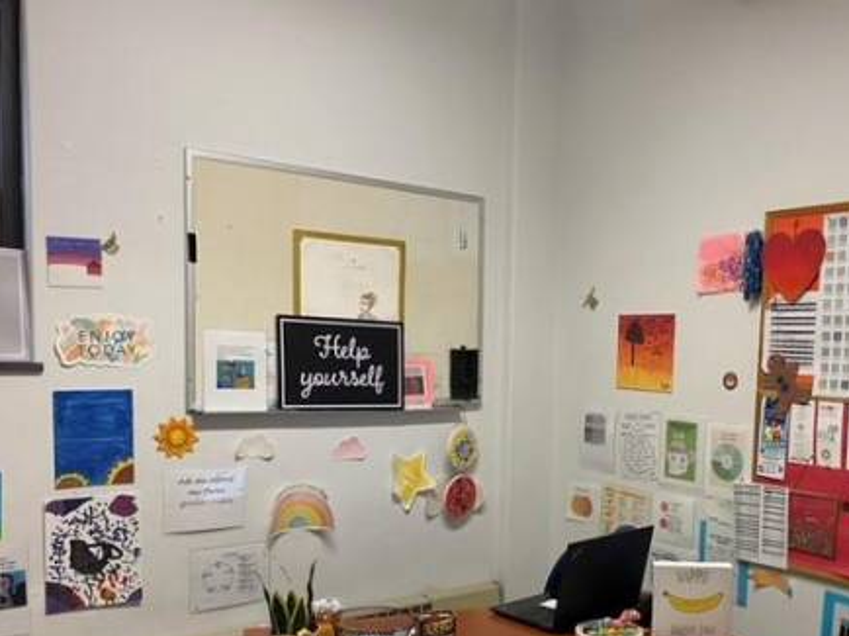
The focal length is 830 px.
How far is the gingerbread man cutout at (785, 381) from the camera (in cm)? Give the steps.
Endpoints: (770, 356), (803, 405)
Physical size ≈ 19.0 cm
Apparent size = √((803 − 770)² + (405 − 356)²) = 59 px
Depth = focal length × physical size ÷ apparent size = 830 × 19.0 ÷ 59 = 267.3 cm
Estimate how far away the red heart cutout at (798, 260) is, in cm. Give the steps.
Endpoints: (795, 231), (795, 302)
Physical size ≈ 22.4 cm
Apparent size = 302 − 231 = 71 px
Depth = focal length × physical size ÷ apparent size = 830 × 22.4 ÷ 71 = 261.9 cm
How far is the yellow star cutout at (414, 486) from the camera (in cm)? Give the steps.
Endpoints: (409, 454), (409, 512)
Physical size ≈ 22.4 cm
Apparent size = 512 − 454 = 58 px
Depth = focal length × physical size ÷ apparent size = 830 × 22.4 ÷ 58 = 320.6 cm
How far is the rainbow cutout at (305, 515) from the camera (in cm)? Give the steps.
Endpoints: (269, 516), (334, 516)
Physical size ≈ 23.2 cm
Apparent size = 334 − 269 = 65 px
Depth = focal length × physical size ÷ apparent size = 830 × 23.2 ÷ 65 = 296.2 cm
